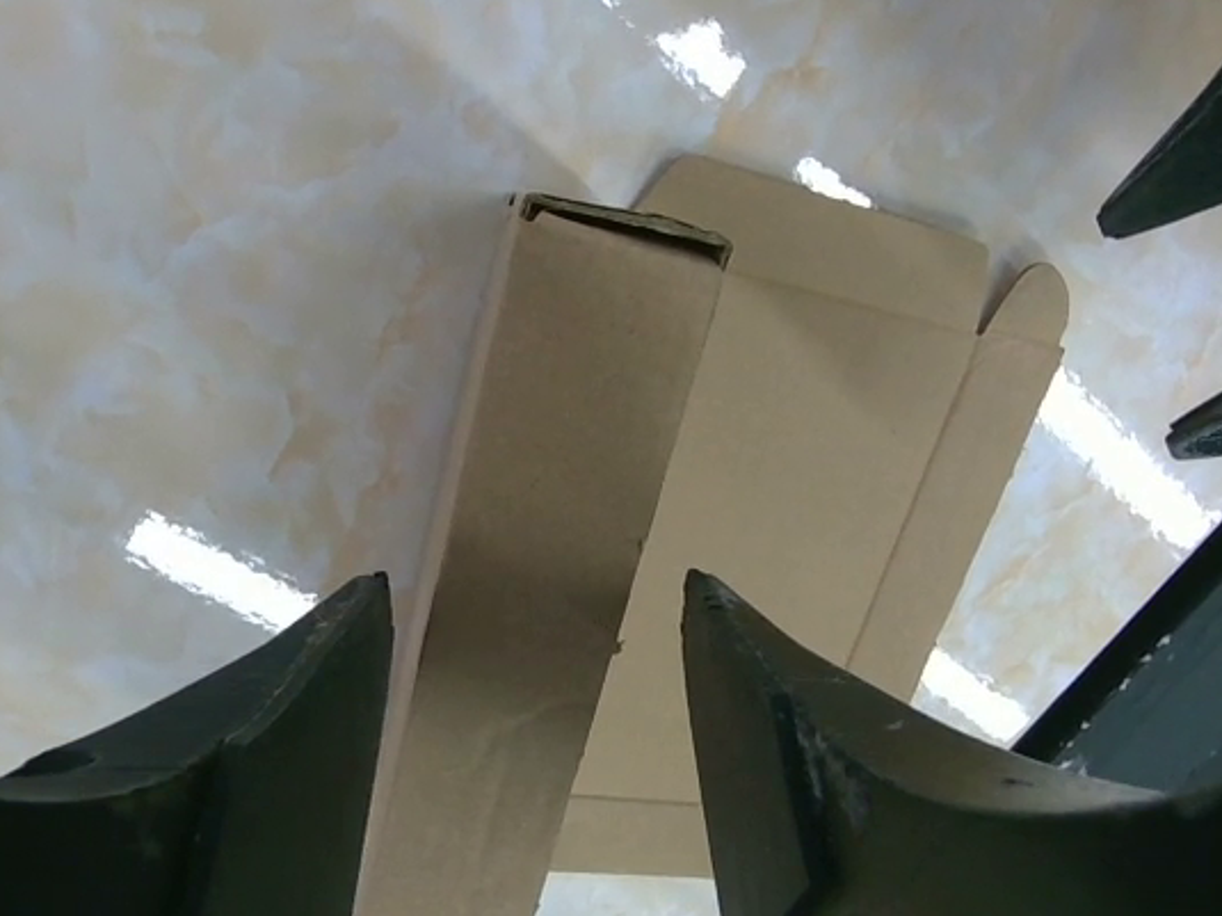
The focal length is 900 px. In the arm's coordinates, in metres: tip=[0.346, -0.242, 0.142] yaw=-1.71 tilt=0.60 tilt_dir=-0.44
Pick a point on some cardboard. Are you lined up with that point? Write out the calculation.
Cardboard: pixel (590, 339)
Where the gripper would land if it went straight down: (533, 598)
Error right in the picture ≈ 0.006 m
Error up in the picture ≈ 0.044 m
Picture right, in the arm's axes = (cos(yaw), sin(yaw)) = (cos(-1.71), sin(-1.71)) = (-0.139, -0.990)
Picture up, in the arm's axes = (-sin(yaw), cos(yaw)) = (0.990, -0.139)
Move = error right × picture right + error up × picture up = 0.006 × (-0.139, -0.990) + 0.044 × (0.990, -0.139) = (0.043, -0.012) m
Target = tip + move = (0.346, -0.242) + (0.043, -0.012) = (0.389, -0.254) m
Distance to move = √(0.043² + (-0.012)²) = 0.045 m
Lined up (within 0.02 m)? 0.045 ≥ 0.02, so no
